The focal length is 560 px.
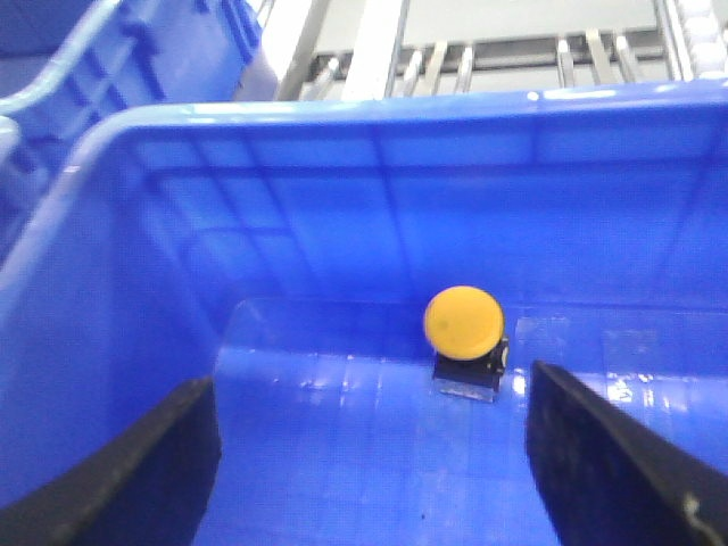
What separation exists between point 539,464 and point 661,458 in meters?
0.035

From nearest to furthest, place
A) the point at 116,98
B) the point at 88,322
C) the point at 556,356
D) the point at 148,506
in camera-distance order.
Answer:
the point at 148,506 → the point at 88,322 → the point at 556,356 → the point at 116,98

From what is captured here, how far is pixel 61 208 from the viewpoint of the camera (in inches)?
9.58

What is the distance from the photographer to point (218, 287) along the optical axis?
36.0 cm

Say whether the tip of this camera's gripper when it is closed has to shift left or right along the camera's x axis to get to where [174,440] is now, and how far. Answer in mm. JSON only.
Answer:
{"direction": "left", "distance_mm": 33}

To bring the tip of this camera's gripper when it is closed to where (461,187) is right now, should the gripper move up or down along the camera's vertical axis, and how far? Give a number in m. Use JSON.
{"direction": "up", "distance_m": 0.067}

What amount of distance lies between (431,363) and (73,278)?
19.7 centimetres

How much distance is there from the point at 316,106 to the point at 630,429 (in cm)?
19.7

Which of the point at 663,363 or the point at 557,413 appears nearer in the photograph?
the point at 557,413

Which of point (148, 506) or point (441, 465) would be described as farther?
point (441, 465)

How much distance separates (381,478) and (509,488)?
2.61 inches

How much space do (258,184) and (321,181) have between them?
35mm

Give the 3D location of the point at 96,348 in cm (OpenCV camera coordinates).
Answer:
(-12.6, 4.1, 26.0)

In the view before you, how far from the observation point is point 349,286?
0.354 m

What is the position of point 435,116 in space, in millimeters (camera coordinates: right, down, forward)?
(28, -60, 231)

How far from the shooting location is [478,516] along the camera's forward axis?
0.921 feet

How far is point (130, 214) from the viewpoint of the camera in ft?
0.923

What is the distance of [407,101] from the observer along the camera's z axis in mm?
237

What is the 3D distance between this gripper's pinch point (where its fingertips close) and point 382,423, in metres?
0.211

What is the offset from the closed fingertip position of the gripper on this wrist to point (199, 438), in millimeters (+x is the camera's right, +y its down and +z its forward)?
(-32, 1, -12)

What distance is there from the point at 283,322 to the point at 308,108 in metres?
0.166

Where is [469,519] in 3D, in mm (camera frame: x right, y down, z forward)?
(50, 129, 281)

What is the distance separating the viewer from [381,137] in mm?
243

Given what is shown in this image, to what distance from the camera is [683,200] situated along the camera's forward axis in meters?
0.248

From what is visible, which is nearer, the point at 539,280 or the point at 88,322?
the point at 88,322

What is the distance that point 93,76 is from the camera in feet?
1.109

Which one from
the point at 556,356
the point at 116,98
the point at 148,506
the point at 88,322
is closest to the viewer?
the point at 148,506
